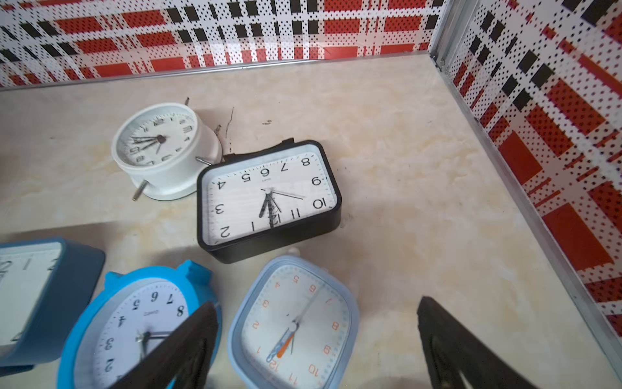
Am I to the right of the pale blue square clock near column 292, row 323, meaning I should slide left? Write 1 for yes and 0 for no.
1

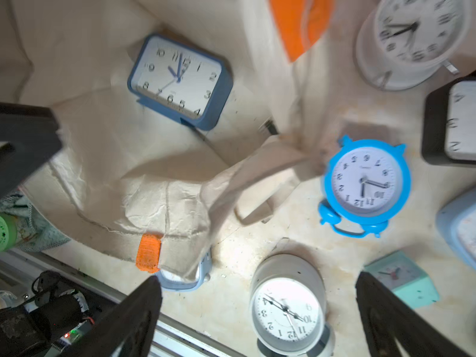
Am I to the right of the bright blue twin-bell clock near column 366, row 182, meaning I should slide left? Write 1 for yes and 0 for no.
0

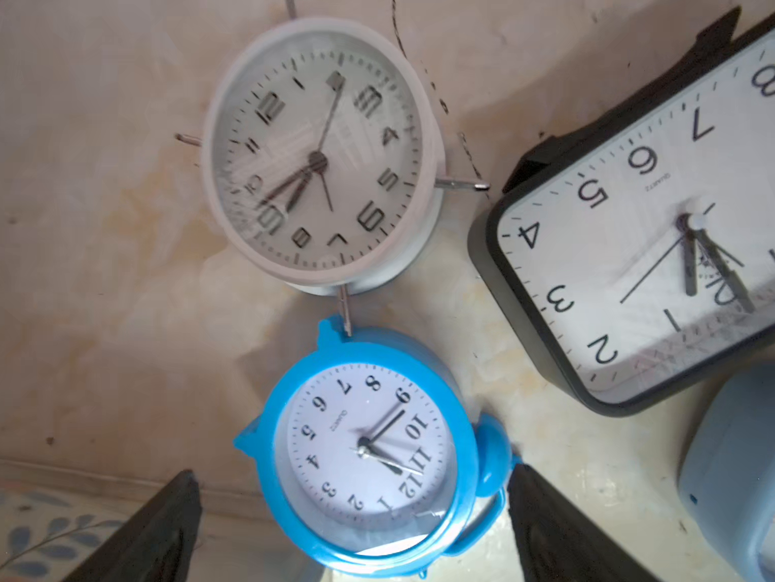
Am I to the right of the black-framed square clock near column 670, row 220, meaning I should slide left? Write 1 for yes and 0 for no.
0

